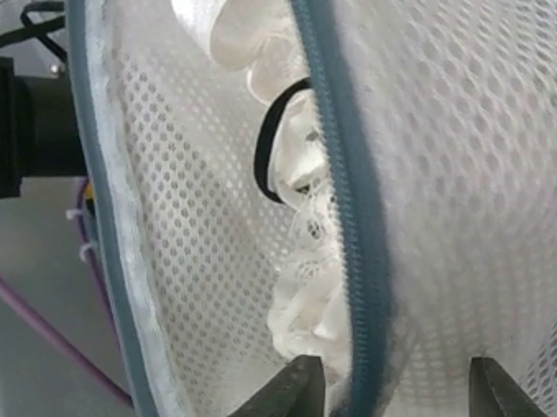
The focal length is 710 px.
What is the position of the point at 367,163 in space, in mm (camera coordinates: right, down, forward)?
(13, -7, 105)

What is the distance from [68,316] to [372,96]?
0.575 m

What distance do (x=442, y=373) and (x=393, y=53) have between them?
58mm

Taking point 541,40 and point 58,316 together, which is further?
point 58,316

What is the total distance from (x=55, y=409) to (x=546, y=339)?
64.1 centimetres

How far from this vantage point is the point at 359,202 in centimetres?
10.5

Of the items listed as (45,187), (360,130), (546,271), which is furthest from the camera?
(45,187)

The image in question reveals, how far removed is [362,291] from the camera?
0.106 m

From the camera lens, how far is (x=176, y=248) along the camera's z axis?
23.6 centimetres

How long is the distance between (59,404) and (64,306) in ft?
0.352

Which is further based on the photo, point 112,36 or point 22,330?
point 22,330

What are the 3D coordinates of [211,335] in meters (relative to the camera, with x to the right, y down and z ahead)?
(-0.021, 0.042, 0.241)

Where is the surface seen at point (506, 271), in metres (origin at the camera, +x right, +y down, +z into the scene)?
(0.040, 0.011, 0.120)

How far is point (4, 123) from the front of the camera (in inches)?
17.47

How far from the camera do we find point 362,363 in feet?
0.364

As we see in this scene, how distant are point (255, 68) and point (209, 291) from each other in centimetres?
7.2

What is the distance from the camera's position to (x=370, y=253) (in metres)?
0.106

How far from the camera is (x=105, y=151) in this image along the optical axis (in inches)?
8.99

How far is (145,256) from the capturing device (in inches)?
9.36

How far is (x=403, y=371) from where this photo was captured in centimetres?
12.2

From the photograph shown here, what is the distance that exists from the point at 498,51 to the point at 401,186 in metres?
0.033

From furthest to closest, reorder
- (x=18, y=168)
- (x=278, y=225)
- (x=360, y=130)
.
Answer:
(x=18, y=168) > (x=278, y=225) > (x=360, y=130)

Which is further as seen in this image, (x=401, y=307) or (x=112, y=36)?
(x=112, y=36)
